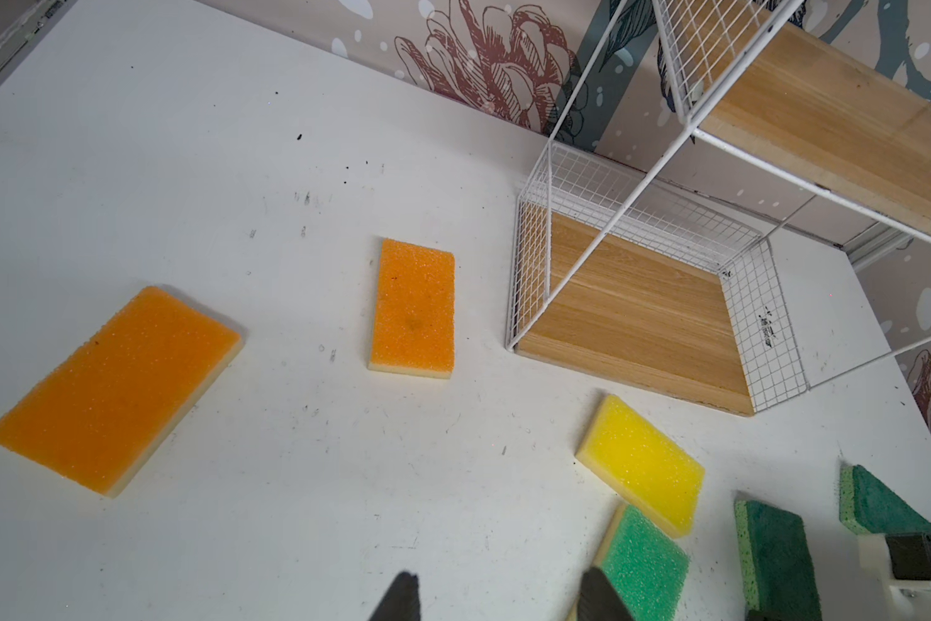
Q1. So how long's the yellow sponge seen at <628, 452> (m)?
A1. 0.118

